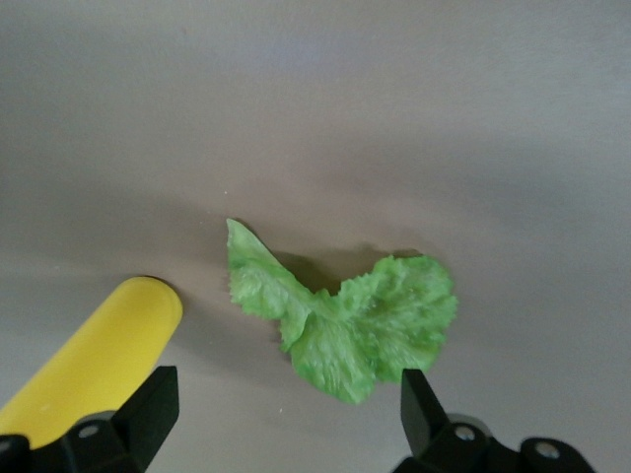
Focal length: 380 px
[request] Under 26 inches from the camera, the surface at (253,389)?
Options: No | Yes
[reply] Yes
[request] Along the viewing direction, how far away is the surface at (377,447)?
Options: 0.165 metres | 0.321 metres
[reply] 0.321 metres
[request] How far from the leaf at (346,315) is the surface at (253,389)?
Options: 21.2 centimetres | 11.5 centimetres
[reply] 11.5 centimetres
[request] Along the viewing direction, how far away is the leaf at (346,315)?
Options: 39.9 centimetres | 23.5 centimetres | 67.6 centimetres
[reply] 23.5 centimetres
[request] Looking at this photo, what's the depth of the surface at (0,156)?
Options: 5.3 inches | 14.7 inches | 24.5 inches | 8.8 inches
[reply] 8.8 inches
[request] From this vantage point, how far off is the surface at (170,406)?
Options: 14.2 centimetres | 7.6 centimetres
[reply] 14.2 centimetres
